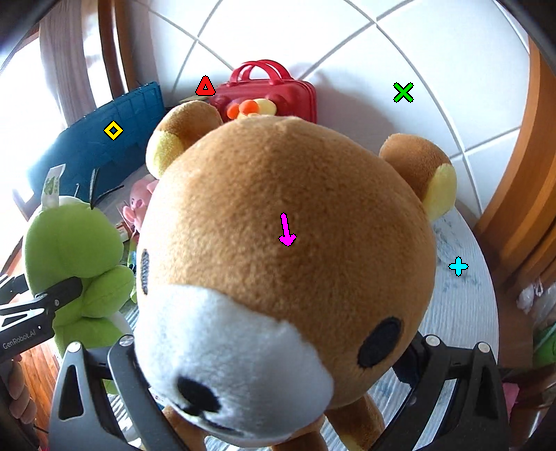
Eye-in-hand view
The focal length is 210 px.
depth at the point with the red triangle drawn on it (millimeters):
623
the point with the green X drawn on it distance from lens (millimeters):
387
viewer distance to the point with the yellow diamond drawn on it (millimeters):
473
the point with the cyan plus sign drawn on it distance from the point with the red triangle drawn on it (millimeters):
946
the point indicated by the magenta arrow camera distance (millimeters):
47
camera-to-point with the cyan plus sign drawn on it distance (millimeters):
320
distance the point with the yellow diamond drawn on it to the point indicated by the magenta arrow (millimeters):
759
